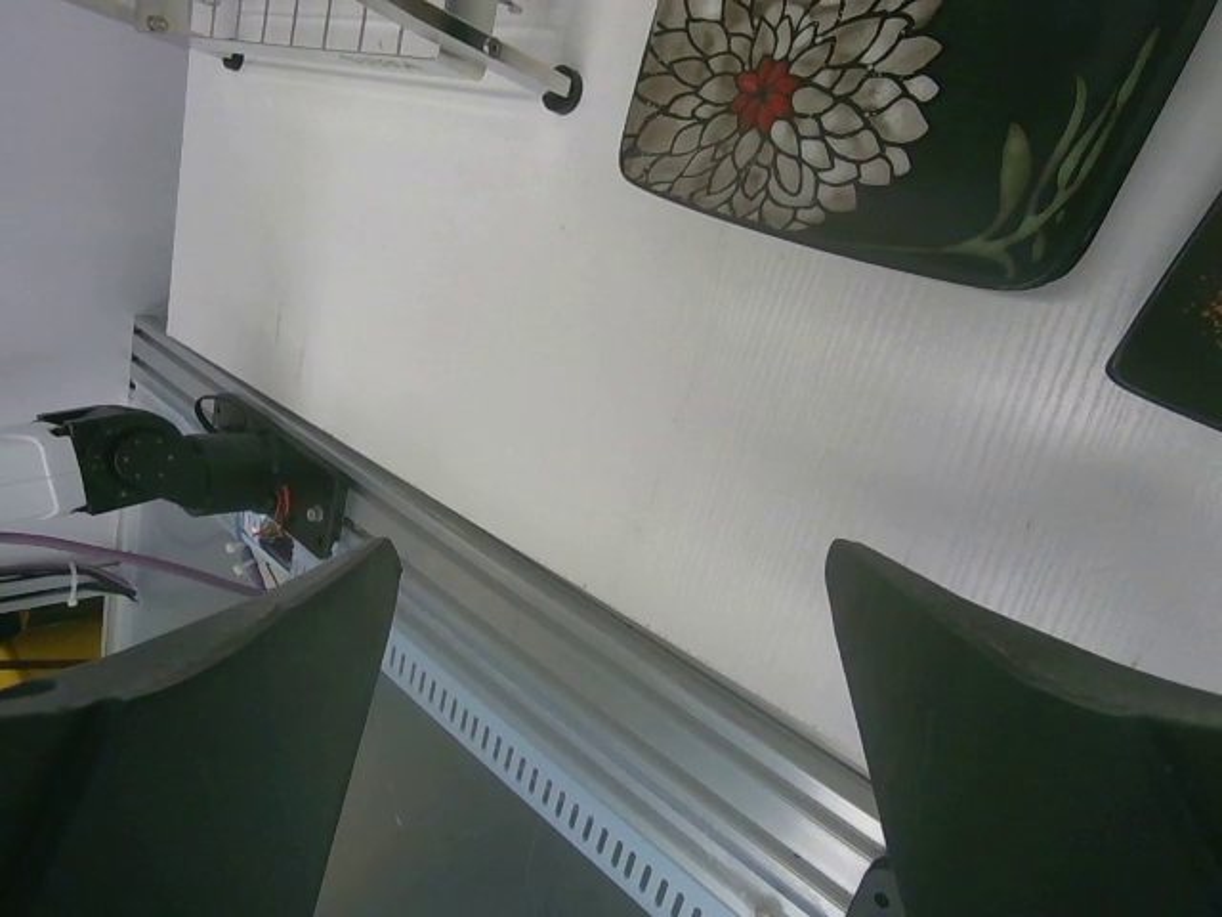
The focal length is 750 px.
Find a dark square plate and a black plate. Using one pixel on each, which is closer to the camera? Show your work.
Dark square plate: at (957, 142), depth ~ 26.2 cm
Black plate: at (1169, 358), depth ~ 22.8 cm
Comparison: 22.8 < 26.2
Answer: black plate
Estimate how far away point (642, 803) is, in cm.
39.4
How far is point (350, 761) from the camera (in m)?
0.127
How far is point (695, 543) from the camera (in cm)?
36.6
